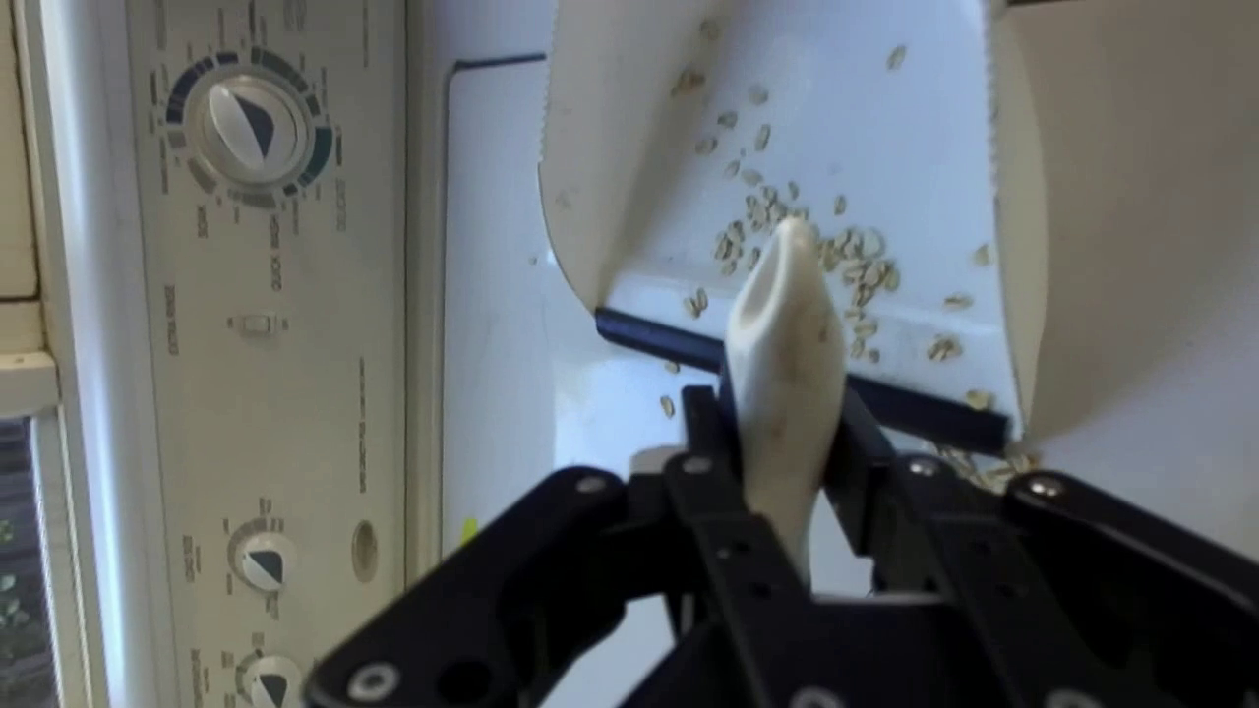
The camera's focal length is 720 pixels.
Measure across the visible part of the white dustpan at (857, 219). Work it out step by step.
Physical size ~ 19.8 cm
Opposite edges: (547, 219), (1044, 219)
Size in pixels = 1044 - 547 = 497 px
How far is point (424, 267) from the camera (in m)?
0.50
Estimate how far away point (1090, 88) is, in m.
0.22
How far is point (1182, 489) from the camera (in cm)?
21.0
